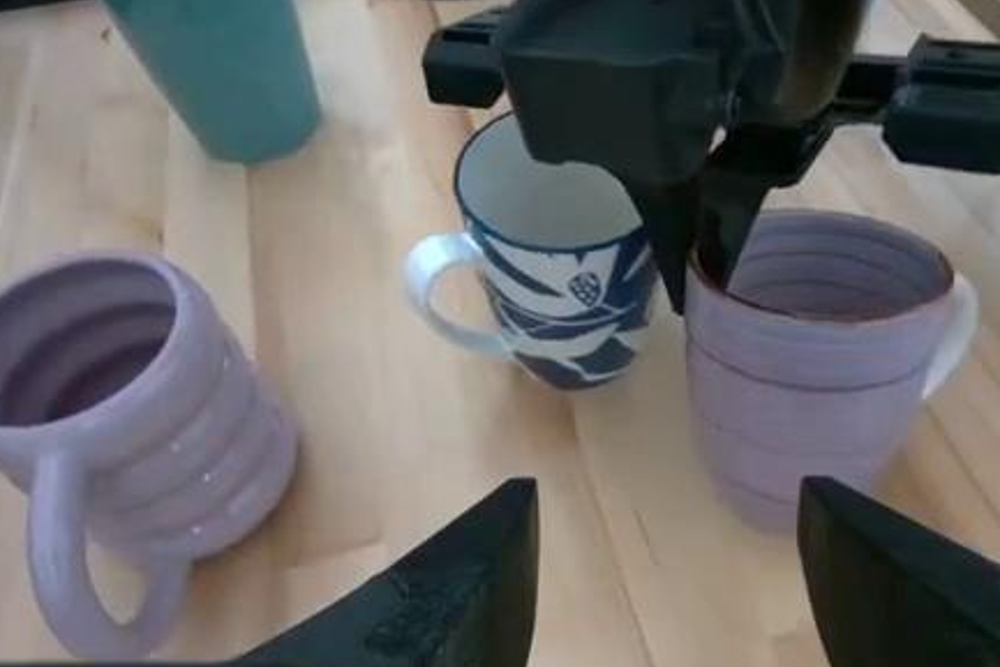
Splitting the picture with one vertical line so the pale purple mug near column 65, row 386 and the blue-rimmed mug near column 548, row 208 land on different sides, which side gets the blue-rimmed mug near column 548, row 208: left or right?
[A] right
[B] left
[A]
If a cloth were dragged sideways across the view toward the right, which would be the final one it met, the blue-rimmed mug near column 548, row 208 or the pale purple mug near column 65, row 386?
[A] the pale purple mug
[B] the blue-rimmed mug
[B]
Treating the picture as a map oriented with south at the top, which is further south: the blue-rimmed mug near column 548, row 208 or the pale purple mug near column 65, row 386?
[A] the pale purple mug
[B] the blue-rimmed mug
[B]
